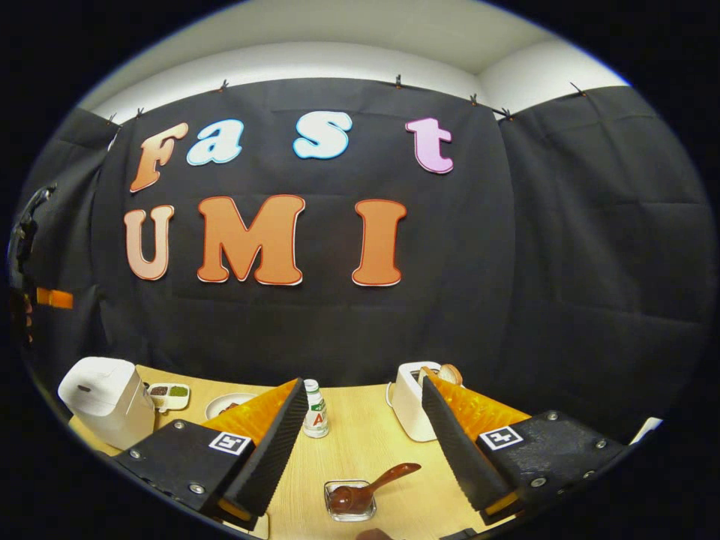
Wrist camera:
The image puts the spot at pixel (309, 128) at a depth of 27.3 inches.
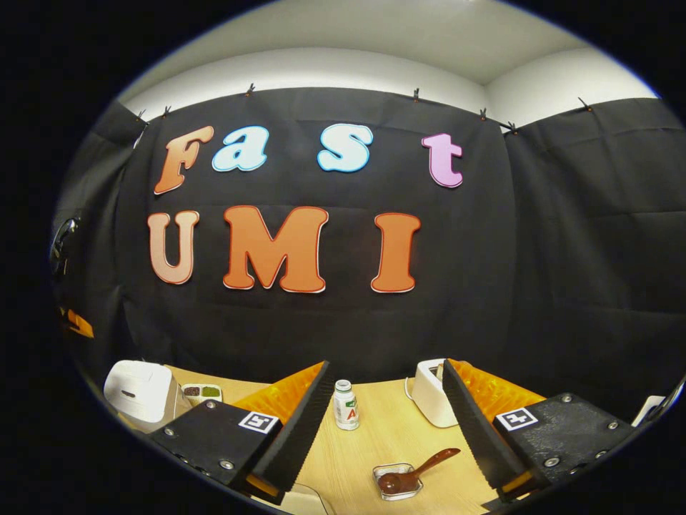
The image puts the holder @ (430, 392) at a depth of 18.4 inches.
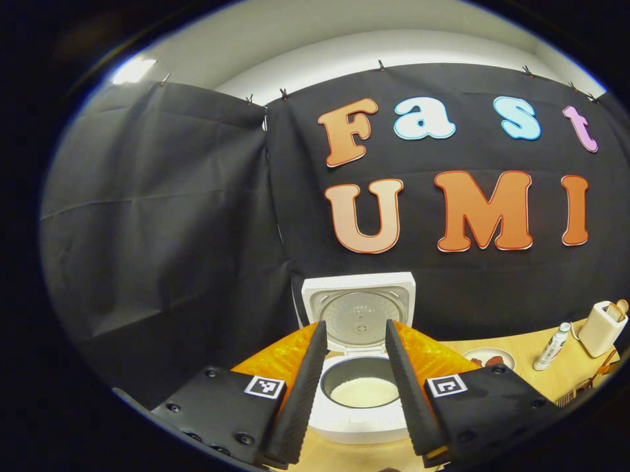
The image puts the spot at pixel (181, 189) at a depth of 26.0 inches.
